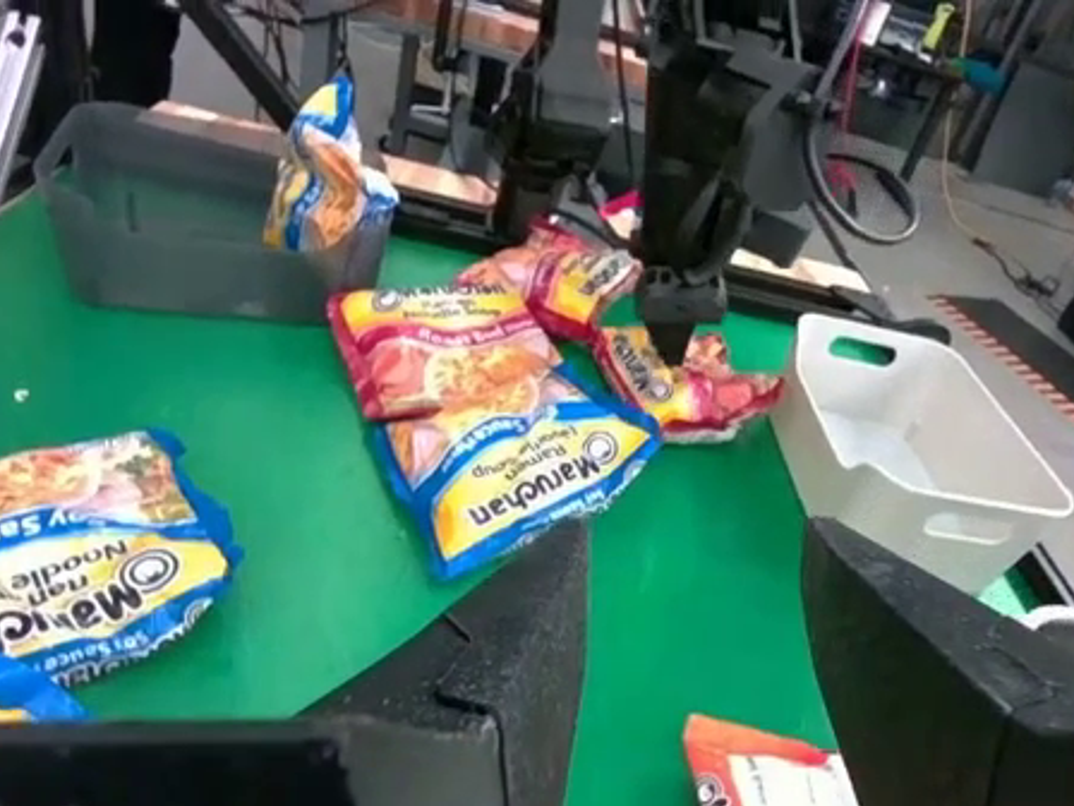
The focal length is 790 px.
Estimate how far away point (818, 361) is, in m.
0.588
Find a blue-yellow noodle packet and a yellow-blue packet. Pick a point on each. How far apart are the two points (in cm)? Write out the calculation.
Blue-yellow noodle packet: pixel (514, 464), depth ~ 42.0 cm
Yellow-blue packet: pixel (334, 195), depth ~ 50.7 cm
Offset across the image ~ 21.3 cm
Depth offset = 50.7 - 42.0 = 8.7 cm
Total distance = sqrt(offset across the image**2 + depth offset**2) = sqrt(21.3**2 + 8.7**2) = 23.0 cm
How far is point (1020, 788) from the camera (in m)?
0.062
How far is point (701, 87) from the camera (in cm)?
43.2
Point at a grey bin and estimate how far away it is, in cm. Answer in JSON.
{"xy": [157, 193], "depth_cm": 57.1}
